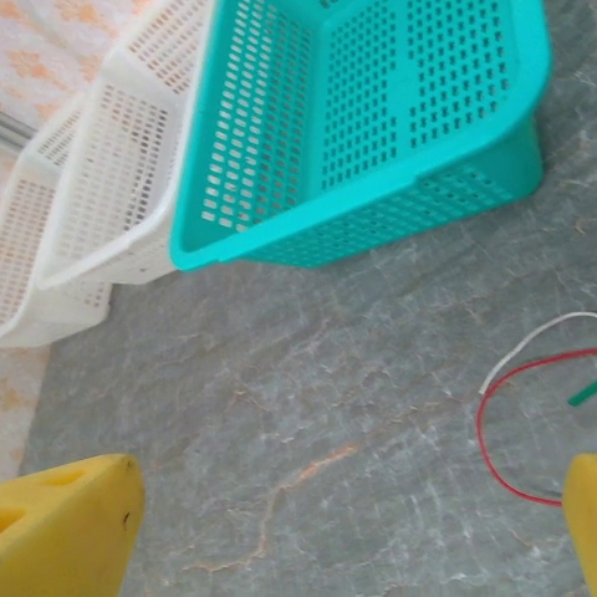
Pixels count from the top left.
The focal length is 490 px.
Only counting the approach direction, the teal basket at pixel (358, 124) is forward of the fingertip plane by 0.366m.
